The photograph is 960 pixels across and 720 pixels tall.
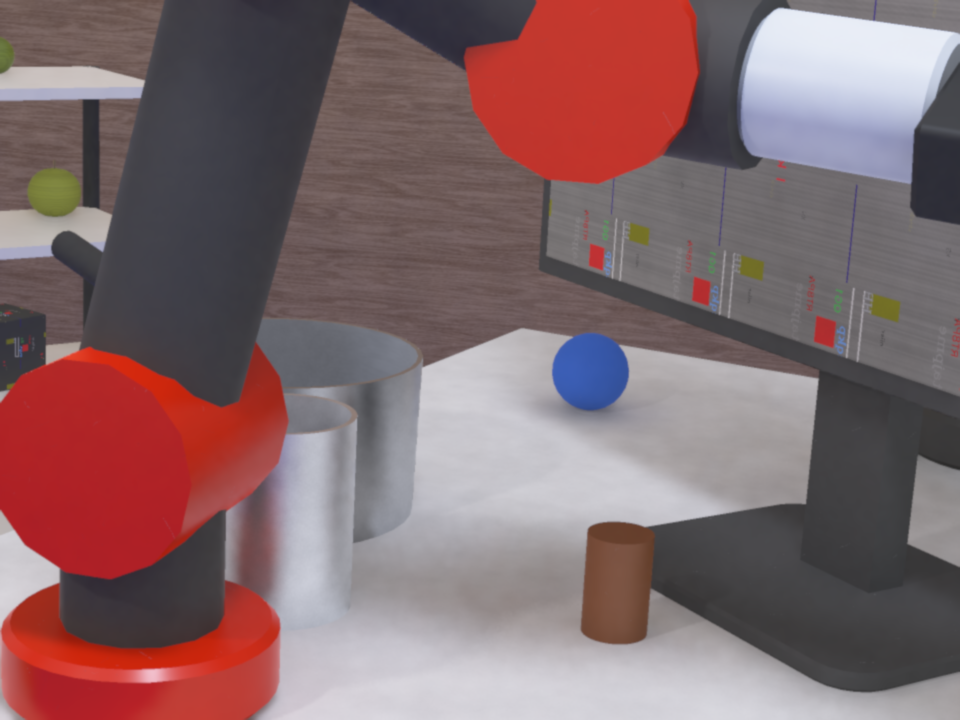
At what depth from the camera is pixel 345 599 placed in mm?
923

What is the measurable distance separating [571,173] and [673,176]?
0.34 metres

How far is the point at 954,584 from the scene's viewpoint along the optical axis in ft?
3.23

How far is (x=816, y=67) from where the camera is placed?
695 millimetres

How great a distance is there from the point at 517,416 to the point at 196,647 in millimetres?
539

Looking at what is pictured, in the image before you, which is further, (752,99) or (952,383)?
(952,383)

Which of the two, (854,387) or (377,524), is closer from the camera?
(854,387)

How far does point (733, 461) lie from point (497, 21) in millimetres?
566

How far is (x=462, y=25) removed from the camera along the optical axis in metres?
0.72

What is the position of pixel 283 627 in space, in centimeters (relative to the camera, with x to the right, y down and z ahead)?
(-9.8, 13.4, 90.0)

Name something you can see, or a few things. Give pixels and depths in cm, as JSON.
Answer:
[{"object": "mug", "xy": [301, 519], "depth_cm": 88.8}, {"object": "ball", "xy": [590, 371], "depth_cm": 129.4}]

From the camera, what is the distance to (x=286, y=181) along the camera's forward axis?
744 mm

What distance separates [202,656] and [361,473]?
25.2 cm

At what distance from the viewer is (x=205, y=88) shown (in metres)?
0.71

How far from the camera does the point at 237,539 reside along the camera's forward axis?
893 millimetres

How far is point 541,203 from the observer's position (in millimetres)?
3340

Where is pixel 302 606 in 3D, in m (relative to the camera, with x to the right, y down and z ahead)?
(-0.089, 0.123, 0.900)

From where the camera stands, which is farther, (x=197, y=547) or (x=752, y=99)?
(x=197, y=547)
